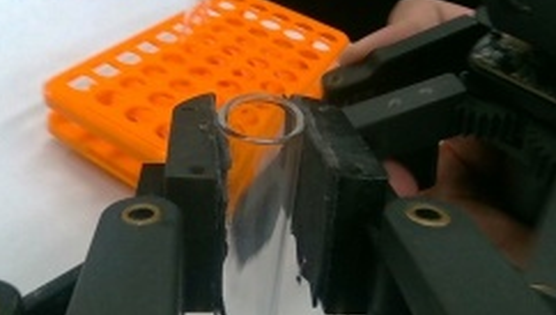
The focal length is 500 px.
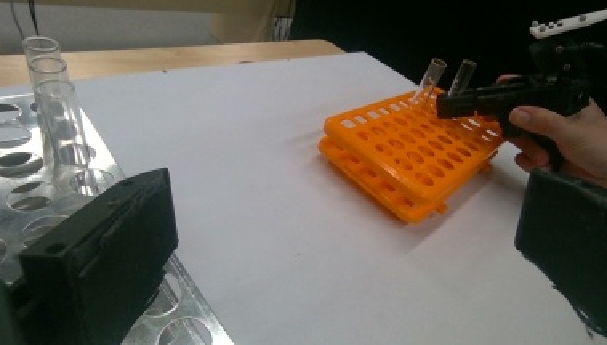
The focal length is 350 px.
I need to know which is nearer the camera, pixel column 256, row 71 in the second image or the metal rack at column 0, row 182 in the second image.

metal rack at column 0, row 182 in the second image

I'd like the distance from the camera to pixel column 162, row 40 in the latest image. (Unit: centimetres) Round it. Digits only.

200

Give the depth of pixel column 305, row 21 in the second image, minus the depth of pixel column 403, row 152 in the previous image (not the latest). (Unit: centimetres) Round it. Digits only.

128

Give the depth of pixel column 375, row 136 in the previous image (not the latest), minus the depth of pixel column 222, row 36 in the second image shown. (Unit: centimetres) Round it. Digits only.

-195

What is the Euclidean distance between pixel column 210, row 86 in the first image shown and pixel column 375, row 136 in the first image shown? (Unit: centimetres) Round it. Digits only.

18

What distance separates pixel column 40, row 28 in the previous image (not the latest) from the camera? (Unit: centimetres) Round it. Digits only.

41

